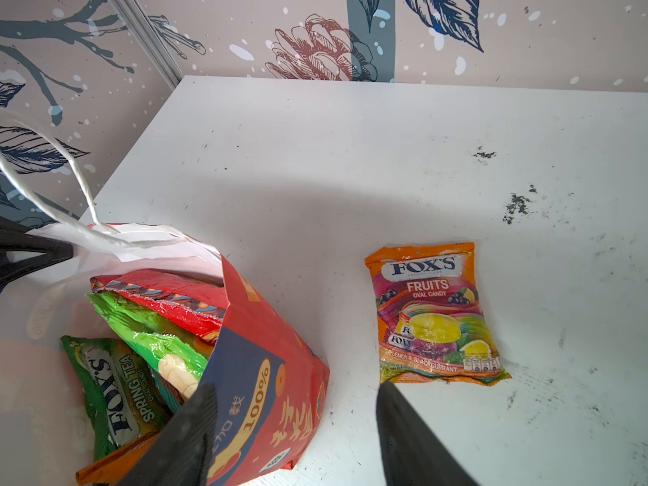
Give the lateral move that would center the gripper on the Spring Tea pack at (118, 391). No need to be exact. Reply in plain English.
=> The sideways correction needed to align the end effector with the Spring Tea pack at (118, 391) is 17 cm to the left.
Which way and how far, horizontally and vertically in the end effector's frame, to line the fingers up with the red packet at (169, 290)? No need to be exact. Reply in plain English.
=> Aligning the claw with the red packet at (169, 290) in the gripper's own frame takes 10 cm to the left and 5 cm down.
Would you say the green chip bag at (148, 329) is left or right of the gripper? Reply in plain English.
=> To bring the tool in line with the green chip bag at (148, 329), nudge it left.
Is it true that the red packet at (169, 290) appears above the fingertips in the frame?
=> Yes.
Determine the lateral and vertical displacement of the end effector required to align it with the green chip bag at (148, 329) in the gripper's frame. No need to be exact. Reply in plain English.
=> The sideways and vertical offset from the gripper's axis to the green chip bag at (148, 329) is 12 cm to the left and 8 cm down.
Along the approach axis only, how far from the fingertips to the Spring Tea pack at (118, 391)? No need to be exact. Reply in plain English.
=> To be level with the Spring Tea pack at (118, 391), the gripper must still advance 12 cm.
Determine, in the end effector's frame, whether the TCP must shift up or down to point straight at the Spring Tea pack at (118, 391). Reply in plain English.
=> In gripper coordinates, pointing straight at the Spring Tea pack at (118, 391) requires the gripper to move down.
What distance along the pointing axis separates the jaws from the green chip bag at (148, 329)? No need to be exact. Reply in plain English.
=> The approach-axis offset between the TCP and the green chip bag at (148, 329) is 11 cm.
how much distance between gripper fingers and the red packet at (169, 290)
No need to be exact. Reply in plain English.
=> Distance from the claw tips to the red packet at (169, 290) is estimated at 17 cm.
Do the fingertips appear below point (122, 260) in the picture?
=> Yes.
